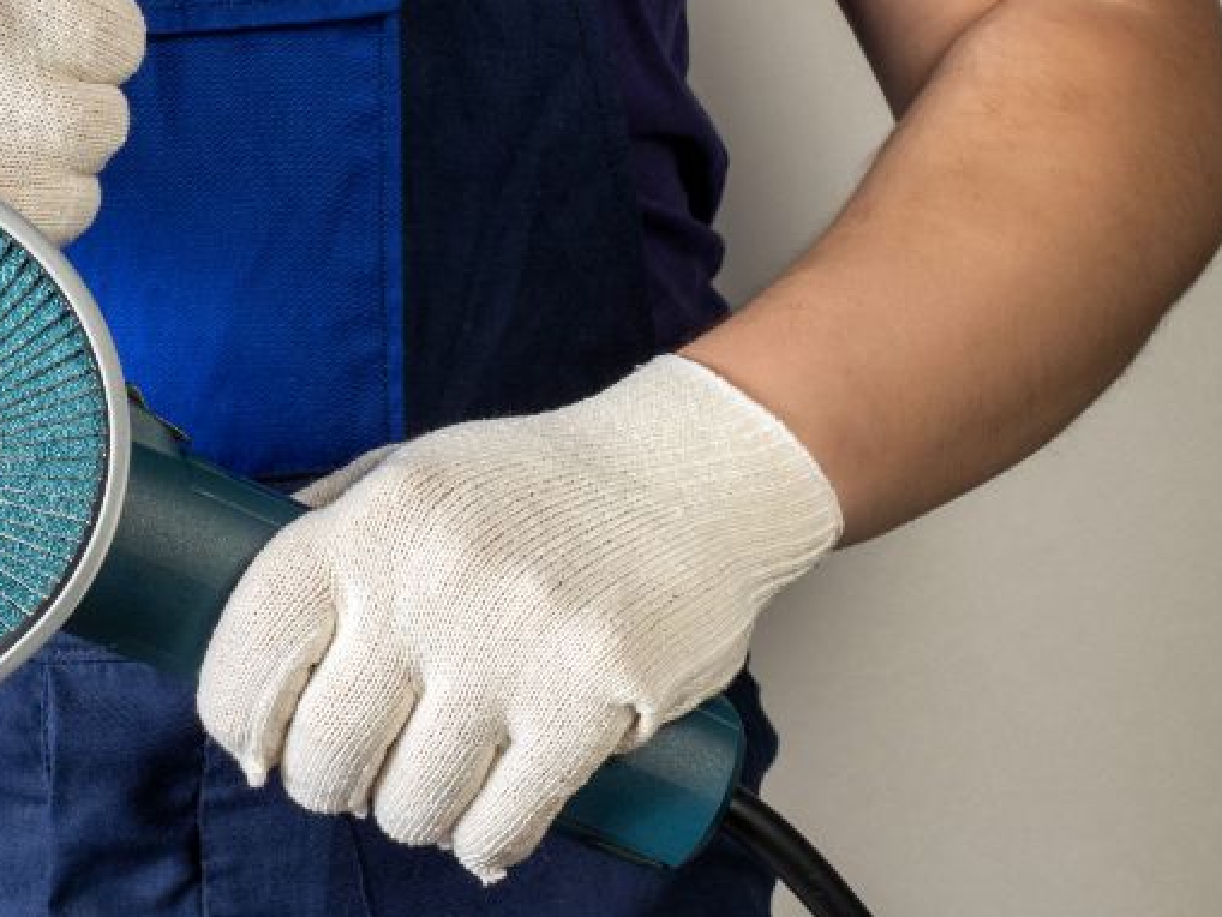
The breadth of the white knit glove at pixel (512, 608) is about 9 cm.
